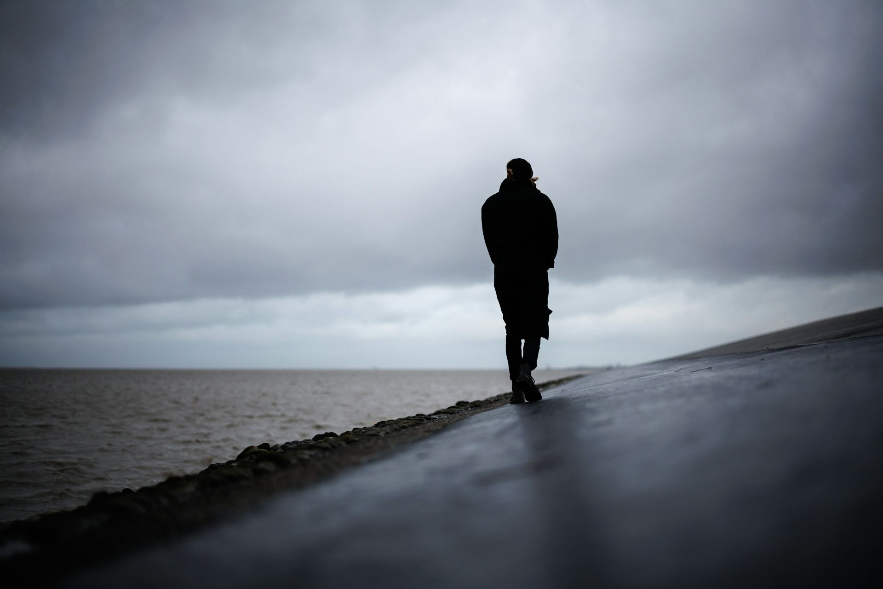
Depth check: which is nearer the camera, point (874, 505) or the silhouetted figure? The nearer one is point (874, 505).
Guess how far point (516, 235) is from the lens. It's roughly 13.4 ft from the lens.
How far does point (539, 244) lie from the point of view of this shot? Estimated at 13.6 ft.
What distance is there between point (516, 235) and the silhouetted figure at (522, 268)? Approximately 0.8 ft.
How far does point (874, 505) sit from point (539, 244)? Close to 9.1 ft.
